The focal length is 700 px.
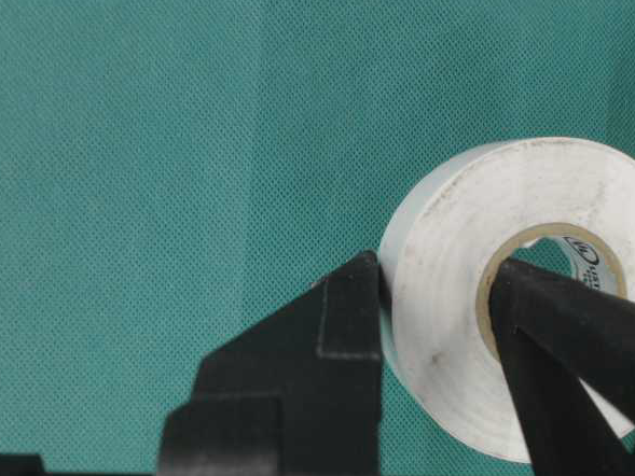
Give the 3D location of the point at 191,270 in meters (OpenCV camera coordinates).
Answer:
(-0.038, 0.010, 0.211)

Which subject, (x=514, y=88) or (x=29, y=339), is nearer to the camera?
(x=29, y=339)

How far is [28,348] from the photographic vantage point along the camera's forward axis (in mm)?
201

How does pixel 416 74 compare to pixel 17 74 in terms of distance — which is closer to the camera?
pixel 17 74

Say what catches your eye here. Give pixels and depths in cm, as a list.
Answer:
- white tape (473, 295): 15.5 cm

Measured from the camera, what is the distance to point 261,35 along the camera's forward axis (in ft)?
0.702

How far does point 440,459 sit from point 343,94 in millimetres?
122

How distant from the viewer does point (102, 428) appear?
206mm

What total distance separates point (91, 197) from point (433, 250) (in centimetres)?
10.5

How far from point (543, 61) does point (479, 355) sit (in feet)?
0.402

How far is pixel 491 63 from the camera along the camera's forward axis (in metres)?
0.231

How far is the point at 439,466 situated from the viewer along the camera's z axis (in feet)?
0.751

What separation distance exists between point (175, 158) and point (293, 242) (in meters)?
0.044

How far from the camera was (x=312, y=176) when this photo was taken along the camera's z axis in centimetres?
21.8

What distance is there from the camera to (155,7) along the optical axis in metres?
0.207

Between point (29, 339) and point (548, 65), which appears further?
point (548, 65)

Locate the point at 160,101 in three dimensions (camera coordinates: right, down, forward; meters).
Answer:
(-0.047, -0.041, 0.207)

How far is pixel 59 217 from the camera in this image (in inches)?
7.96
